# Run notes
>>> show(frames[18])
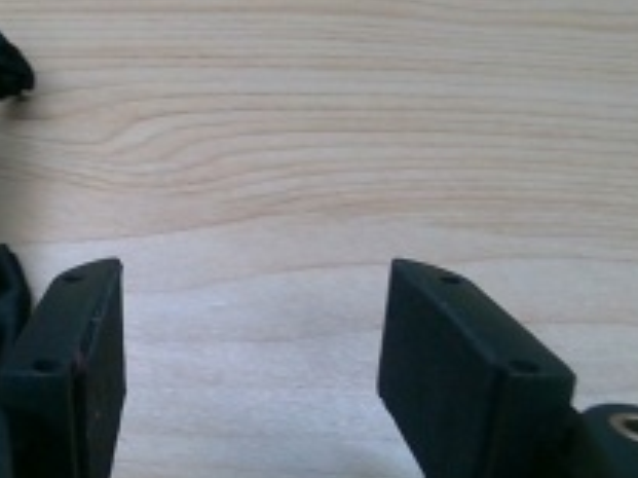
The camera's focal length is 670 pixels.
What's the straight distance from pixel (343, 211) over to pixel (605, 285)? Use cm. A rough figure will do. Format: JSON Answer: {"result_cm": 6}
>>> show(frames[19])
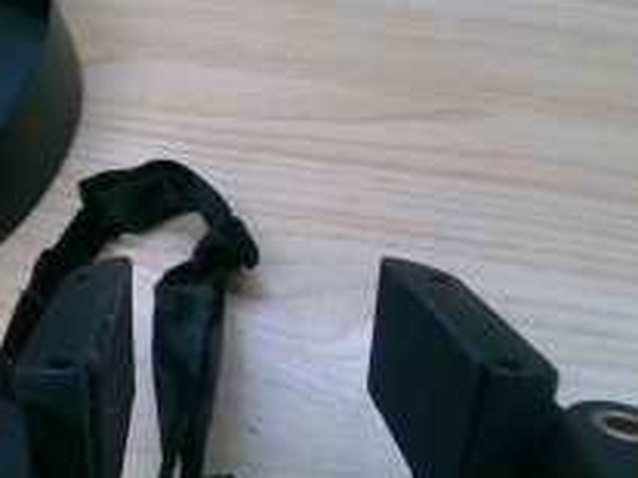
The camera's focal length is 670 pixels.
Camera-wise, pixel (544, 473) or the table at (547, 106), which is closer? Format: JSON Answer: {"result": "pixel (544, 473)"}
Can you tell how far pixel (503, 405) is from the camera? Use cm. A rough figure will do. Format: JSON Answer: {"result_cm": 8}
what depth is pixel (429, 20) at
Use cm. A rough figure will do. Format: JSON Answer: {"result_cm": 22}
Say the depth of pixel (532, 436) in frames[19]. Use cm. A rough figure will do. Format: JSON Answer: {"result_cm": 8}
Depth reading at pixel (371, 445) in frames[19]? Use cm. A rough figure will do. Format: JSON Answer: {"result_cm": 15}
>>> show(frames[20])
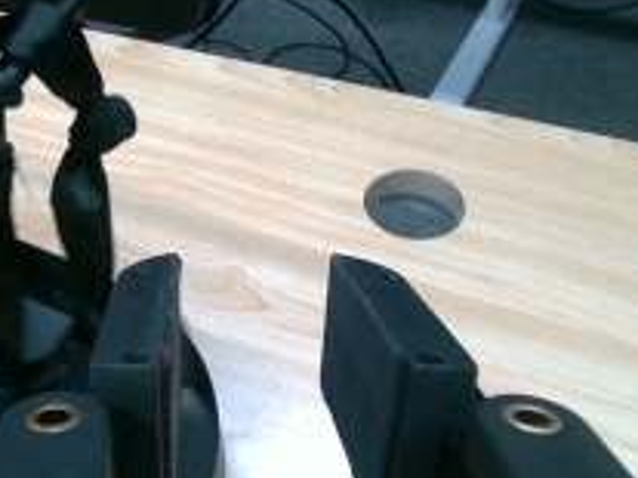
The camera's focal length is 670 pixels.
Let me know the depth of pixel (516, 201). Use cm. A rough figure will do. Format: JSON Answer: {"result_cm": 36}
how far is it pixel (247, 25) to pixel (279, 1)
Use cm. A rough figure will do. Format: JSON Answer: {"result_cm": 12}
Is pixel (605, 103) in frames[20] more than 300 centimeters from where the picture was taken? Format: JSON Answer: {"result": false}
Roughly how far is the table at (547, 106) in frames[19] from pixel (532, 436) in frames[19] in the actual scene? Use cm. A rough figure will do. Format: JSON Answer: {"result_cm": 14}
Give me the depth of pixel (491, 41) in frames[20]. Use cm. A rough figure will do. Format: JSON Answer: {"result_cm": 156}
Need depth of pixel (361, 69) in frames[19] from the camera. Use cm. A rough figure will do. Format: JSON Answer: {"result_cm": 21}
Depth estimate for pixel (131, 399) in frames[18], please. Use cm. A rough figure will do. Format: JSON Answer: {"result_cm": 13}
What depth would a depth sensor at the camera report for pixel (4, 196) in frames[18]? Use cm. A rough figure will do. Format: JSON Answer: {"result_cm": 16}
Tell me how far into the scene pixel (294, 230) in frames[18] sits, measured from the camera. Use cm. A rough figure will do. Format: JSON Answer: {"result_cm": 16}
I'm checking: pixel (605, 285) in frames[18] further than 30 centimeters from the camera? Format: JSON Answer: {"result": false}
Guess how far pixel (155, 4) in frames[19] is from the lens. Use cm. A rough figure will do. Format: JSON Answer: {"result_cm": 23}
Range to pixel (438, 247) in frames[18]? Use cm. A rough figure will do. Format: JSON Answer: {"result_cm": 16}
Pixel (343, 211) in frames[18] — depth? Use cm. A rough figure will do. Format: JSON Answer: {"result_cm": 16}
